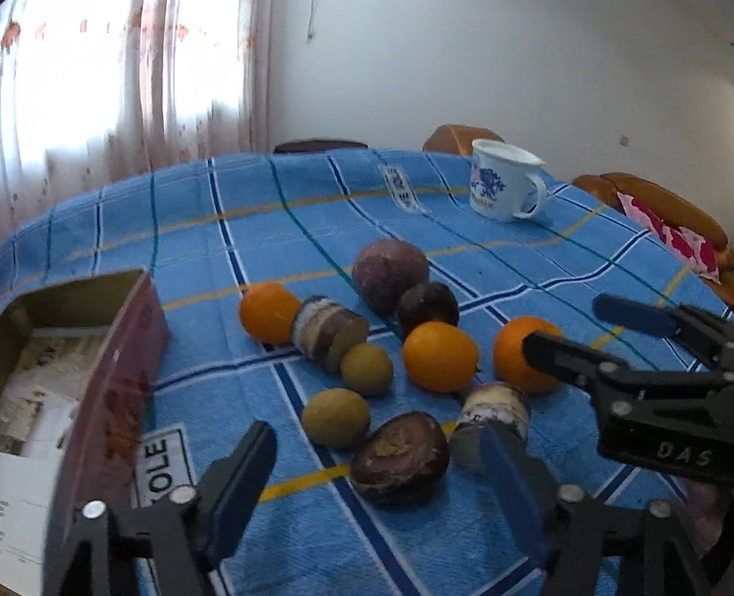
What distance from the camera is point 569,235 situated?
1.254 feet

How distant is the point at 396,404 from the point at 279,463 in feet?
0.215

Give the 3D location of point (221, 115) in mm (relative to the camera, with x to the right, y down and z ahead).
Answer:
(-874, -1129, 1681)

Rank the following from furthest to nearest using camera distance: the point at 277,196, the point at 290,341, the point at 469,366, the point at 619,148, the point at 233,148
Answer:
the point at 619,148
the point at 233,148
the point at 277,196
the point at 290,341
the point at 469,366

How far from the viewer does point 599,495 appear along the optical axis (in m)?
0.112

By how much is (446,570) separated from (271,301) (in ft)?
0.517

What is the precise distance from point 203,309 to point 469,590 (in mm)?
226

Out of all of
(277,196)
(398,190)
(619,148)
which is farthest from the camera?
(619,148)

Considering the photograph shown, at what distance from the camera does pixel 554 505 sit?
0.194 ft

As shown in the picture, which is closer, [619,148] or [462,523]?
[462,523]

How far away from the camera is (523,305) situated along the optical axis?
0.239 meters

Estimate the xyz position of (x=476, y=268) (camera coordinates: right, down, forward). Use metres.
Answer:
(0.096, -0.027, 0.284)

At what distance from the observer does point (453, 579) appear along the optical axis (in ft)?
0.283

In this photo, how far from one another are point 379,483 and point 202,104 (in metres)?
2.002

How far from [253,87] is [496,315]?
2360 mm

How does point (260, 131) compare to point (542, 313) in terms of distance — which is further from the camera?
point (260, 131)

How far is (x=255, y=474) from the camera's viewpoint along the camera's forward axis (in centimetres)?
8.6

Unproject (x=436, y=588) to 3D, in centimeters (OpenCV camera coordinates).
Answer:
(2.4, 10.2, 8.4)

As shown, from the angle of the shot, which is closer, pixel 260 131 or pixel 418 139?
pixel 260 131

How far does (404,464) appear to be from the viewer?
0.345 feet

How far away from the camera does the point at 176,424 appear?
0.455 feet

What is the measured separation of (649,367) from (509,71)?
2590 mm

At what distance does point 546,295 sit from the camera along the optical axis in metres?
0.257
